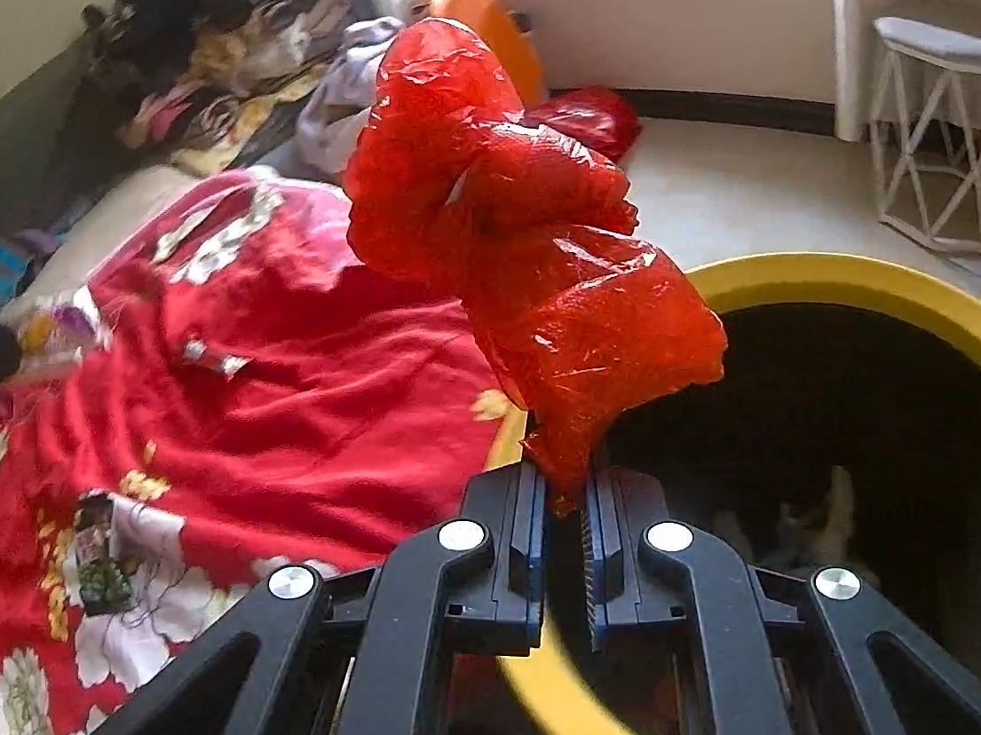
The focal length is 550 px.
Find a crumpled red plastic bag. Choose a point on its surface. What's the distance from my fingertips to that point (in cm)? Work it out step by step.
Where the fingertips would meet: at (568, 445), depth ≈ 12.9 cm
Crumpled red plastic bag: at (519, 245), depth ≈ 12.1 cm
Forward = object depth - fingertip depth = 12.1 - 12.9 = -0.8 cm
Right of the fingertips ≈ -1.1 cm
Down from the fingertips ≈ -4.7 cm
Distance = sqrt(forward^2 + right^2 + down^2) = sqrt((-0.8)^2 + (-1.1)^2 + (-4.7)^2) = 4.9 cm
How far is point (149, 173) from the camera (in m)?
1.257
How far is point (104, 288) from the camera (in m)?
0.585
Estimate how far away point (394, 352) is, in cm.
32.3
